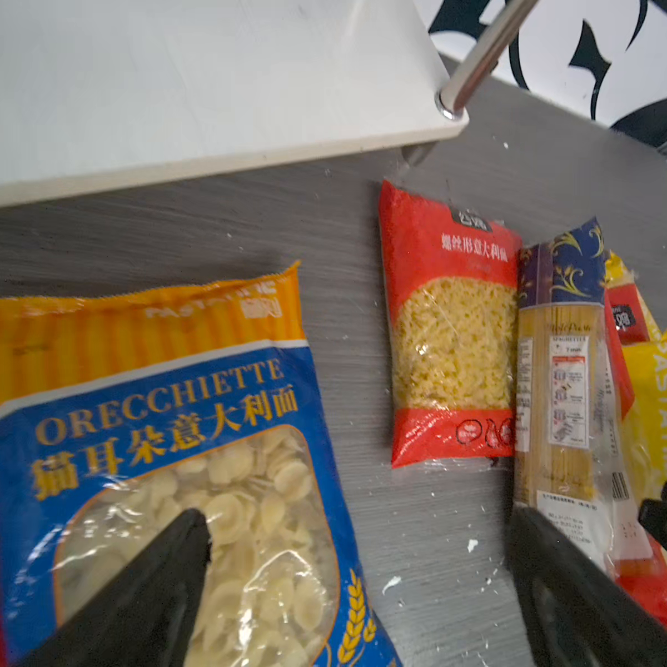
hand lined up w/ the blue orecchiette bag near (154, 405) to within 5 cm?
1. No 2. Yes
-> 1
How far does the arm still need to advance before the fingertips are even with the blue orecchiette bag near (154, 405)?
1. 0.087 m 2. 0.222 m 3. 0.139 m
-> 1
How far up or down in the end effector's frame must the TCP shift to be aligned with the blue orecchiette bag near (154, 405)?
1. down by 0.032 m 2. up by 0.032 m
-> 1
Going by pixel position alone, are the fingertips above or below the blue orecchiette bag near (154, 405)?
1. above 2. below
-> 2
